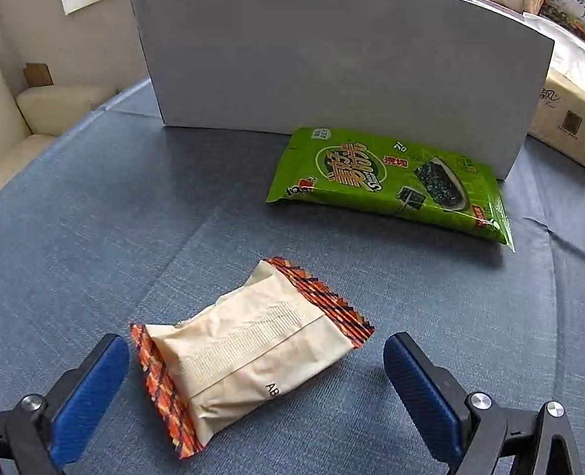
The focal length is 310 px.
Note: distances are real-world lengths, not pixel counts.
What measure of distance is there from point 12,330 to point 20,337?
0.01 meters

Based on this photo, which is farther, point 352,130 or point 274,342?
point 352,130

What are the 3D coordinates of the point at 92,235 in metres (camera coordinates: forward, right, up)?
(0.160, -0.121, 0.002)

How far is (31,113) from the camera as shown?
0.77 metres

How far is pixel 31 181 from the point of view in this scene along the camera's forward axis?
20.1 centimetres

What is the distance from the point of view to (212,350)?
100 mm

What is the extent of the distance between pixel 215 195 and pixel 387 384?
13.9cm

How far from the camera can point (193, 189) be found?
0.18 meters

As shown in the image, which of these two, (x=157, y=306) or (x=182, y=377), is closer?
(x=182, y=377)

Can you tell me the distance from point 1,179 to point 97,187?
3.018ft

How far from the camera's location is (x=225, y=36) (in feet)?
0.55

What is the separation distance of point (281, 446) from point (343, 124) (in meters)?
0.19

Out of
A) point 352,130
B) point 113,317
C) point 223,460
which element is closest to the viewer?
point 223,460

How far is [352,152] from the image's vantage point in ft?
0.61

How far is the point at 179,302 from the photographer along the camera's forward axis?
0.13m

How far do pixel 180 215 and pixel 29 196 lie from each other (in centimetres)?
15.7

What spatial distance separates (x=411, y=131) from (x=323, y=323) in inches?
5.82

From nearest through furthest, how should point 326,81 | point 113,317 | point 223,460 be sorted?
point 223,460 → point 113,317 → point 326,81

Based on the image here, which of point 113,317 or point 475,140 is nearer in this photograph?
point 113,317

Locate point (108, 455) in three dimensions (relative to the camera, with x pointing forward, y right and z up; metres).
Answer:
(0.085, -0.072, -0.090)

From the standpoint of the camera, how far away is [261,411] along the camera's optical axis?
0.10m

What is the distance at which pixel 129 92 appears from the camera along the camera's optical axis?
0.30 metres

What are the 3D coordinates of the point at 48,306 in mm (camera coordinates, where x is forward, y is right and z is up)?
(127, -133, -38)
